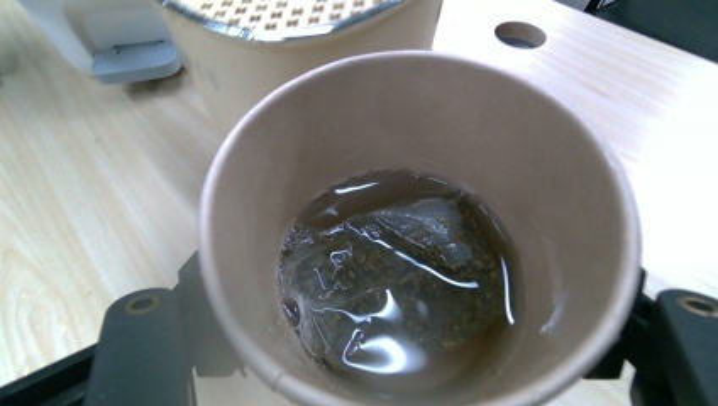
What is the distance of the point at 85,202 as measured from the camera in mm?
253

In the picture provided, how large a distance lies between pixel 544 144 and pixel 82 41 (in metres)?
0.362

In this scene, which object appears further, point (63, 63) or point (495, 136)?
point (63, 63)

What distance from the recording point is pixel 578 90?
312mm

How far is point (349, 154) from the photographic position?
129mm

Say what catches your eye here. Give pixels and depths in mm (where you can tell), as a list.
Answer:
- paper cup [424,220]: 136 mm
- sunken tea bag [390,271]

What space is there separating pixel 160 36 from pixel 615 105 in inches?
15.21

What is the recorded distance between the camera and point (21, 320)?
0.206 metres

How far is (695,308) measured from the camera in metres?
0.066

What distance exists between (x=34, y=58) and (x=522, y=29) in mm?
487

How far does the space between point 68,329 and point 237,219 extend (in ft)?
0.627

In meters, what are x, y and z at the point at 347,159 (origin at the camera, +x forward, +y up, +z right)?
(0.131, 0.016, -0.003)

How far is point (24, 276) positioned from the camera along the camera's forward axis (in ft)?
0.727

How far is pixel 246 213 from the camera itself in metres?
0.087

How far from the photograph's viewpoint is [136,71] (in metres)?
0.294

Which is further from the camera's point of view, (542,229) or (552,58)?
(552,58)

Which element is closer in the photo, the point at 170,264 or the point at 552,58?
the point at 170,264

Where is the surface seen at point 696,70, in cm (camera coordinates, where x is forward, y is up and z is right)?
(32.8, 12.0, 30.4)
